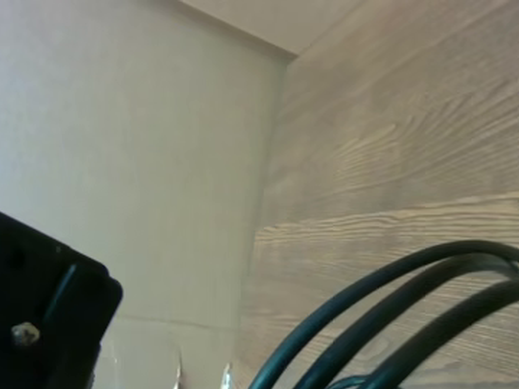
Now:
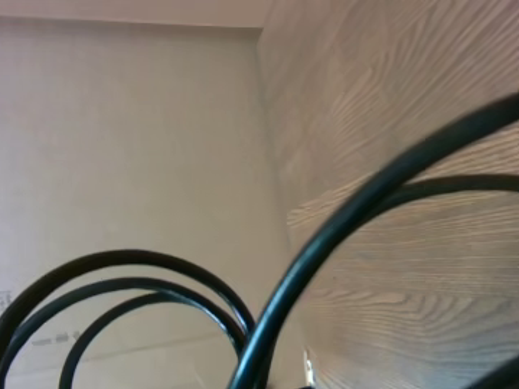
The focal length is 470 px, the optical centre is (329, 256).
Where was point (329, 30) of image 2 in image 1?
[365, 80]
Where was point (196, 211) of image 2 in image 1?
[174, 194]
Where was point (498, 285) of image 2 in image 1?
[452, 346]
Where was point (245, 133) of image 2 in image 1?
[247, 141]
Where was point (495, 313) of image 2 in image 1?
[441, 371]
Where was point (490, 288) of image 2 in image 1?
[444, 348]
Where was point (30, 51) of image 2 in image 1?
out of view
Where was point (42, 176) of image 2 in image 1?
[37, 104]
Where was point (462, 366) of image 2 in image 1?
out of view
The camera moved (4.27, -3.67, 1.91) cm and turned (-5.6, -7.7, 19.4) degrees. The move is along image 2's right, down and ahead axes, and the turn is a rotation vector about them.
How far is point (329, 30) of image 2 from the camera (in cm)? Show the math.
Same point in image 1: (365, 80)
Lens distortion: small
Without the rotation = (365, 80) rotated by (5.6, 7.7, -19.4) degrees = (359, 11)
Parallax in x = 359 - 329 = 30 px
Pixels from centre = 359 - 329 = 30 px
Depth = (focal length · move right - pixels from centre · move ahead) / parallax = (470 · 4.27 - 30 · 1.91) / 30 = (2006.9 - 57.3) / 30 = 1949.6 / 30 = 65.0 cm
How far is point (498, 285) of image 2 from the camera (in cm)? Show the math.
Same point in image 1: (452, 346)
Lens distortion: small
Without the rotation = (452, 346) rotated by (5.6, 7.7, -19.4) degrees = (536, 245)
Parallax in y = 245 - 285 = -40 px
Pixels from centre = 245 - 256 = -11 px
Depth = (focal length · move down - pixels from centre · move ahead) / parallax = (470 · (-3.67) - (-11) · 1.91) / (-40) = (-1724.9 - (-21.01)) / (-40) = -1703.89 / (-40) = 42.6 cm
